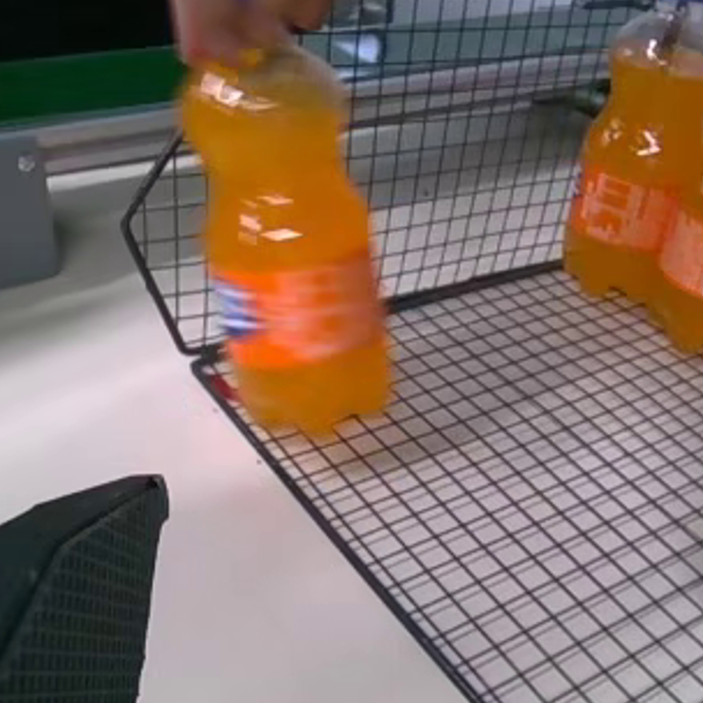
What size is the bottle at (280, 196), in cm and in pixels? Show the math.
Real size ≈ 13.4 cm
Edges: (256, 50), (319, 433)
Size in the image = √((319 - 256)² + (433 - 50)²) = 388 px
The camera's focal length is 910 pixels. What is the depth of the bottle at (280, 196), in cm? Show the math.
Depth = focal length × real size / size in the image = 910 × 13.4 / 388 = 31.4 cm
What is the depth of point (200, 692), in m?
0.264
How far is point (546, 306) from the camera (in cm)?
46.2
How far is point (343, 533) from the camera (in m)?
0.322
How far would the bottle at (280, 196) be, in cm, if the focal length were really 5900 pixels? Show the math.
Depth = focal length × real size / size in the image = 5900 × 13.4 / 388 = 203.8 cm
